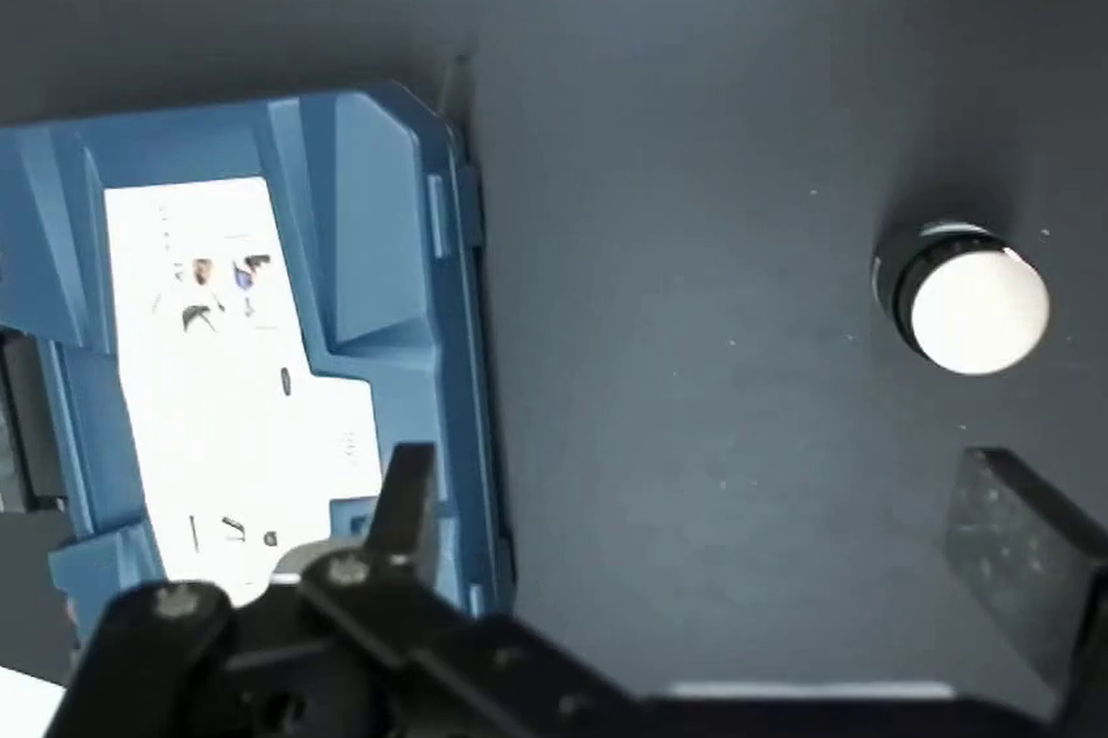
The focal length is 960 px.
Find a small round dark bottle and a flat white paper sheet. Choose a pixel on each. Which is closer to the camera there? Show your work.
Small round dark bottle: at (965, 300), depth ≈ 41.3 cm
Flat white paper sheet: at (230, 381), depth ≈ 53.8 cm
Compare the depths: 41.3 < 53.8
Closer to the camera: small round dark bottle
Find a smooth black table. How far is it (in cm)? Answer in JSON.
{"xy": [672, 223], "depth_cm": 55.0}
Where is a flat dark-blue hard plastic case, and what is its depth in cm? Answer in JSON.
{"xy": [353, 288], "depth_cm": 50.4}
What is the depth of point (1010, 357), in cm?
41.6
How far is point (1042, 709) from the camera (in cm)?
58.1
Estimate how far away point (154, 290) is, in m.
0.53
